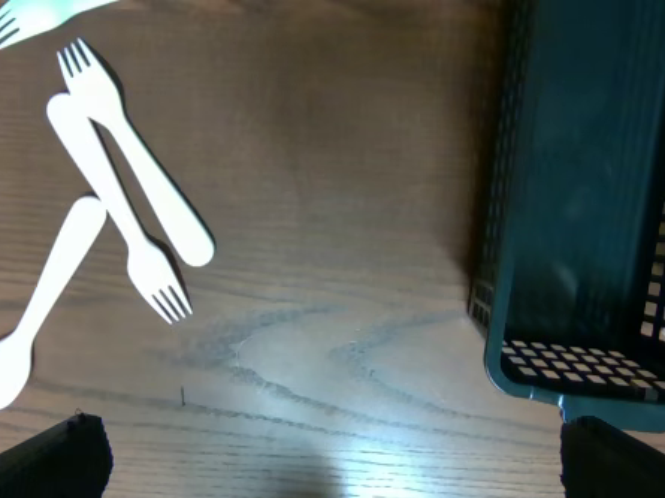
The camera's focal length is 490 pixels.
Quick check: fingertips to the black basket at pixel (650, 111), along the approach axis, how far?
24.4 centimeters.
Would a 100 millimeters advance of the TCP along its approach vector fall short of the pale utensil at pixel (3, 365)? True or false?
True.
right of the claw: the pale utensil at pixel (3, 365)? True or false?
False.
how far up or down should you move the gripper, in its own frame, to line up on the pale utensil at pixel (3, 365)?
12.7 centimeters down.
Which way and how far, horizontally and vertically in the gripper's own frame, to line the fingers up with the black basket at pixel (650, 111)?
20.2 centimeters to the right; 2.9 centimeters up.
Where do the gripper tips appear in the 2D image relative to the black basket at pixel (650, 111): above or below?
Below.
